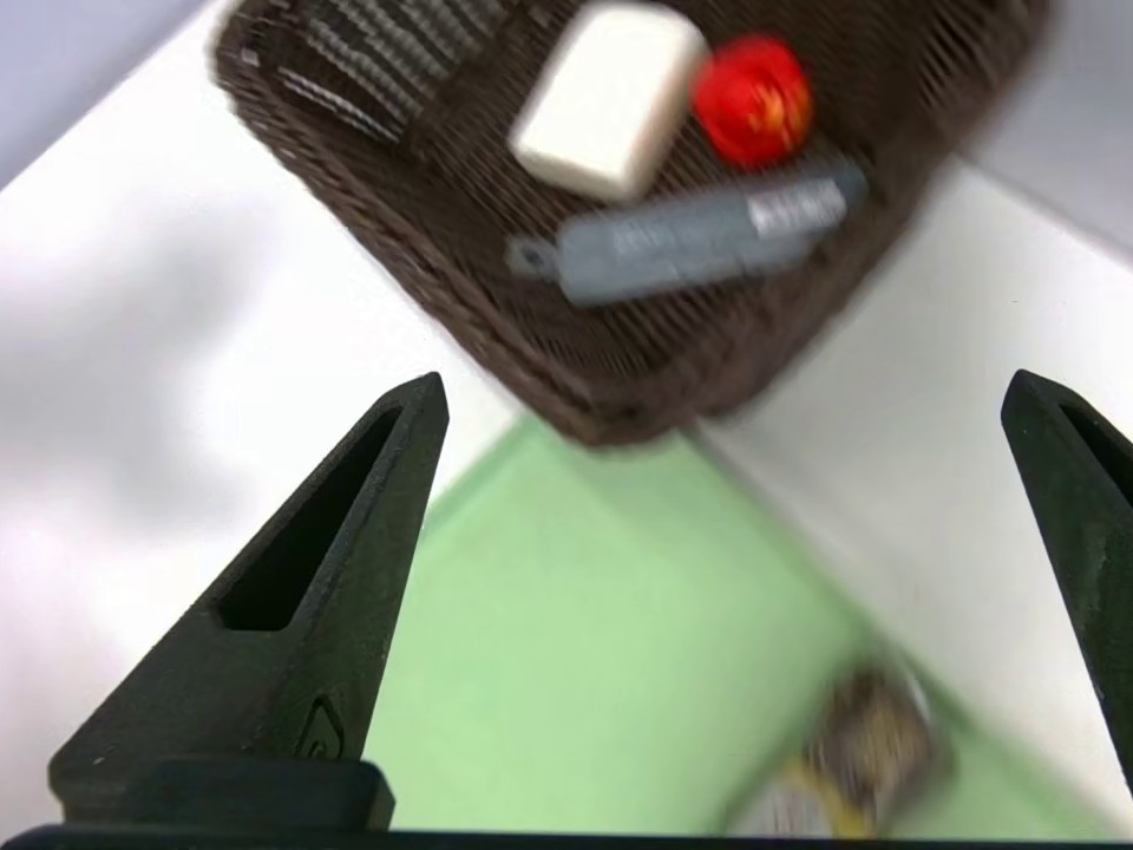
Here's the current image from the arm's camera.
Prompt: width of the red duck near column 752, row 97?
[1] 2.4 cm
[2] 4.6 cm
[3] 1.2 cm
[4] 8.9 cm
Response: [2] 4.6 cm

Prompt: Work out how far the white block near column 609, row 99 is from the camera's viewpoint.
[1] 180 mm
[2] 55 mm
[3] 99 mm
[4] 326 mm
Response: [4] 326 mm

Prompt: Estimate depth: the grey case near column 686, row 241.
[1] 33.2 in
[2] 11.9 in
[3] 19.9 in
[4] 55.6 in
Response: [2] 11.9 in

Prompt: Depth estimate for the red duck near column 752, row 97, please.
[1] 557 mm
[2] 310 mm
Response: [2] 310 mm

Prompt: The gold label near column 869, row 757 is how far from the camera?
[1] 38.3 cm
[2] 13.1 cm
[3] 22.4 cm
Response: [3] 22.4 cm

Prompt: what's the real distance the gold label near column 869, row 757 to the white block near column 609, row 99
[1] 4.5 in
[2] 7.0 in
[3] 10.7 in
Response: [3] 10.7 in

